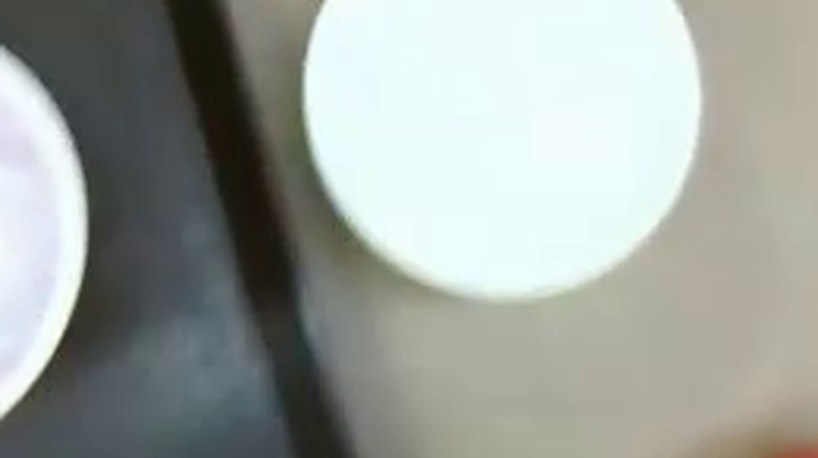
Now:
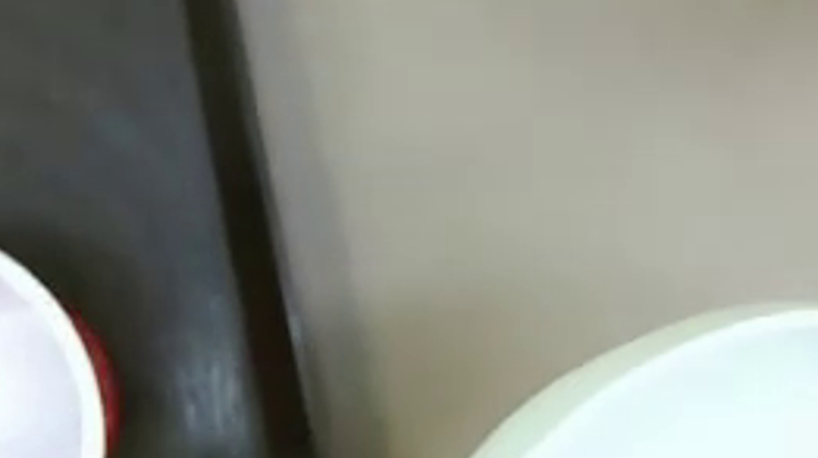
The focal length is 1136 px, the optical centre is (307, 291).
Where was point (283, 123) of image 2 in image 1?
out of view
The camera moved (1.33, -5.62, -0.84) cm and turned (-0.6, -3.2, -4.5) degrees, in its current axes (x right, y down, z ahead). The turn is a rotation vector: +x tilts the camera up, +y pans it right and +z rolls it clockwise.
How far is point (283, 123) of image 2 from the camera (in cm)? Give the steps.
Match in image 1: out of view, so can't triangulate
Estimated depth: about 37.1 cm
